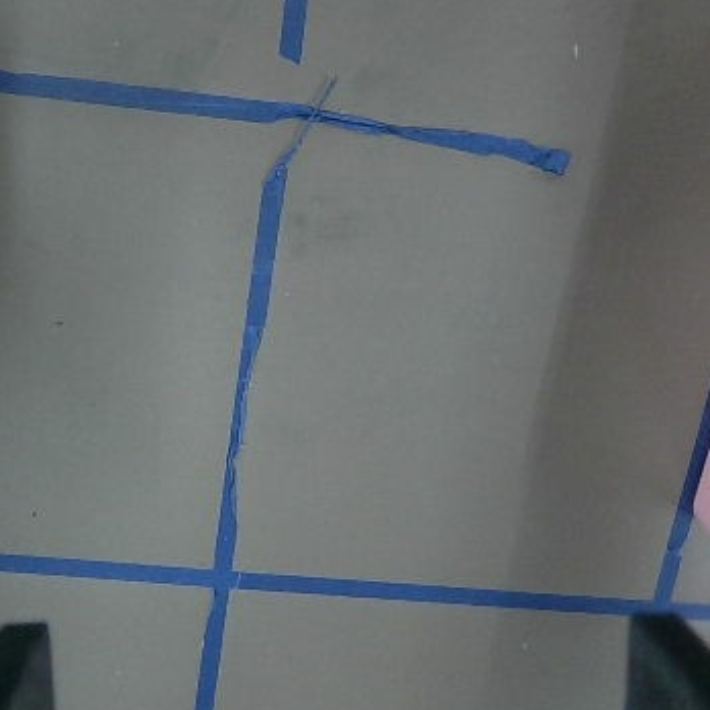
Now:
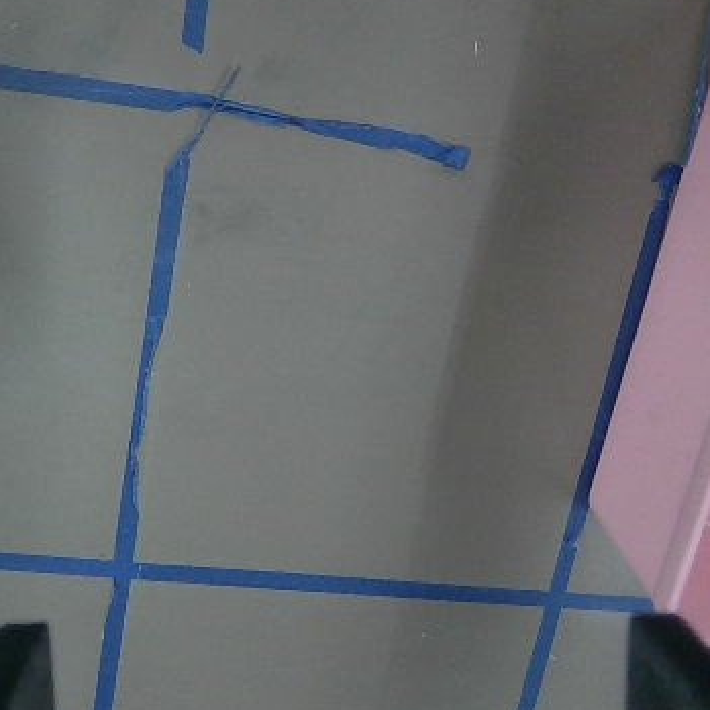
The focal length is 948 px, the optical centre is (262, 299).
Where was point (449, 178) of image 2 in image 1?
[549, 182]
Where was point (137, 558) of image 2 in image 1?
[236, 566]
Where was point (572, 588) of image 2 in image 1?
[677, 598]
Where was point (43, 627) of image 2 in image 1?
on the gripper
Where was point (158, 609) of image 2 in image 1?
[256, 618]
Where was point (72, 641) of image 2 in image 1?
[170, 650]
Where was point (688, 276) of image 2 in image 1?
out of view
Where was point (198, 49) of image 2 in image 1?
[296, 61]
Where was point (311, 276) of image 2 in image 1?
[408, 284]
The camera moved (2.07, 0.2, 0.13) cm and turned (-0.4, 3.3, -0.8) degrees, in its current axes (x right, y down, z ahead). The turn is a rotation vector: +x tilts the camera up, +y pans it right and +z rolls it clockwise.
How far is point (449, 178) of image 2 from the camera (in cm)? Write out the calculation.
In image 1: (549, 182)
Lens distortion: small
Corrected for the turn = (549, 182) rotated by (0.4, -3.3, 0.8) degrees = (492, 181)
Disparity in x = 492 - 449 = 43 px
Pixels from centre = 492 - 262 = 230 px
Depth = (focal length · move right - pixels from centre · move ahead) / disparity = (948 · 2.07 - 230 · 0.13) / 43 = (1962.36 - 29.9) / 43 = 1932.46 / 43 = 44.9 cm
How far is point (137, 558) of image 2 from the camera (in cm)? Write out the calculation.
In image 1: (236, 566)
Lens distortion: small
Corrected for the turn = (236, 566) rotated by (0.4, -3.3, 0.8) degrees = (178, 559)
Disparity in x = 178 - 137 = 41 px
Pixels from centre = 178 - 262 = -84 px
Depth = (focal length · move right - pixels from centre · move ahead) / disparity = (948 · 2.07 - (-84) · 0.13) / 41 = (1962.36 - (-10.92)) / 41 = 1973.28 / 41 = 48.1 cm
